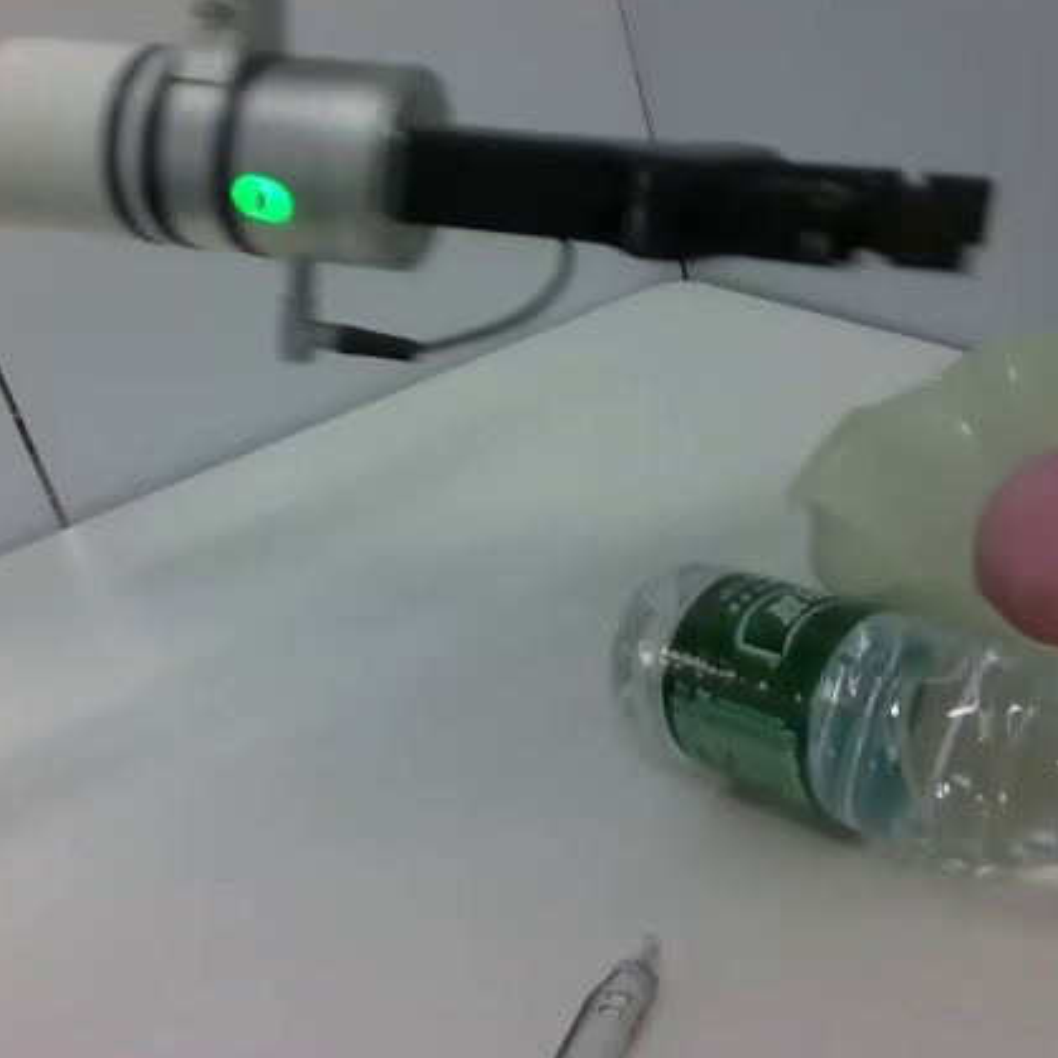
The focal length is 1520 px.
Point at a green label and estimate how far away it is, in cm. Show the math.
Position in the image: (751, 645)
Edges: (734, 778), (788, 583)
Apparent size = √((788 - 734)² + (778 - 583)²) = 202 px
Real size ≈ 5.7 cm
Depth = focal length × real size / apparent size = 1520 × 5.7 / 202 = 42.9 cm
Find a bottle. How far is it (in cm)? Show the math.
Position in the image: (925, 738)
Edges: (896, 852), (973, 638)
Apparent size = √((973 - 896)² + (852 - 638)²) = 227 px
Real size ≈ 6.0 cm
Depth = focal length × real size / apparent size = 1520 × 6.0 / 227 = 40.2 cm
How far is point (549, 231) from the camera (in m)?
0.410
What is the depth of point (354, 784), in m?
0.528
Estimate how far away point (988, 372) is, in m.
0.558
